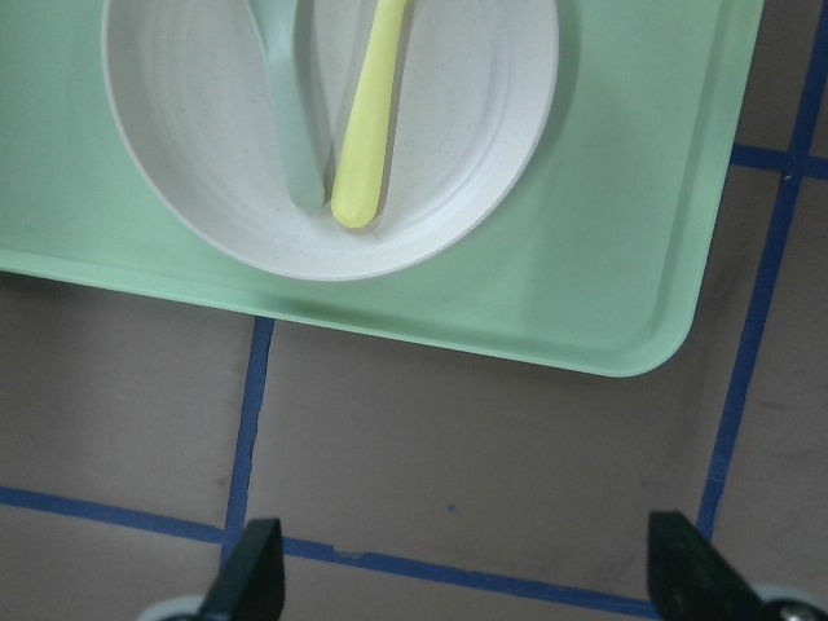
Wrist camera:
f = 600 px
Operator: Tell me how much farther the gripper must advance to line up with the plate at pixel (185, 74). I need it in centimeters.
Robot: 13.6 cm
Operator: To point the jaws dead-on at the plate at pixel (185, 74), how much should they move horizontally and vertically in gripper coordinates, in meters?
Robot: left by 0.122 m, up by 0.156 m
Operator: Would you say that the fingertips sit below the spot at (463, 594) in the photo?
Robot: no
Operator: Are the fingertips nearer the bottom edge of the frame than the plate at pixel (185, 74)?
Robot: yes
